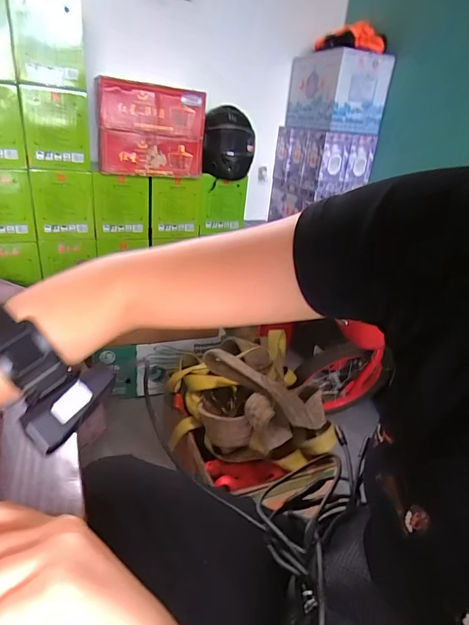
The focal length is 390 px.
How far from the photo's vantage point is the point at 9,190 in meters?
1.341

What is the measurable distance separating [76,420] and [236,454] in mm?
782

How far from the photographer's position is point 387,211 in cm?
22.8

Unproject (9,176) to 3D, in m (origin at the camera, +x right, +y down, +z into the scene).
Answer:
(-0.767, -0.465, 1.321)

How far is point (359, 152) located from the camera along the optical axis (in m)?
1.628

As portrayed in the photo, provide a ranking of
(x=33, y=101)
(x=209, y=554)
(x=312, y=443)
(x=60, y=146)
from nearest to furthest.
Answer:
1. (x=209, y=554)
2. (x=312, y=443)
3. (x=33, y=101)
4. (x=60, y=146)

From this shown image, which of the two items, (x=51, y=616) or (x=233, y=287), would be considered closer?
(x=51, y=616)

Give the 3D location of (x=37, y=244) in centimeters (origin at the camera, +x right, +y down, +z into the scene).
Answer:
(-73.8, -25.5, 145.3)

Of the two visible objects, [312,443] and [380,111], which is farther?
[380,111]

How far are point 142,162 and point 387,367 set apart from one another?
133.5 centimetres

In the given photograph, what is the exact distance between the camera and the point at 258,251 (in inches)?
10.49

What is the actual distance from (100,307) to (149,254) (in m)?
0.057

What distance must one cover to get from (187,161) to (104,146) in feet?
0.966

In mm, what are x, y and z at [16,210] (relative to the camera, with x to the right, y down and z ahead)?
(-778, -363, 1382)

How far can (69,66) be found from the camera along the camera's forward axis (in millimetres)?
1233

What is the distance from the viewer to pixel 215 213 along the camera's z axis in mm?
1669

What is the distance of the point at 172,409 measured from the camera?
3.857 ft

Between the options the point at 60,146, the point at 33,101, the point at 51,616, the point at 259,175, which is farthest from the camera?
the point at 259,175

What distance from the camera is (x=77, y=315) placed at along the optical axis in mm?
278

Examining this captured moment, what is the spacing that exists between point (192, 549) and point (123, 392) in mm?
1058

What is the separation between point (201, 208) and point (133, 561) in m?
1.366

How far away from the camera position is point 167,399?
3.857 ft

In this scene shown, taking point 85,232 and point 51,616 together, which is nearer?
point 51,616
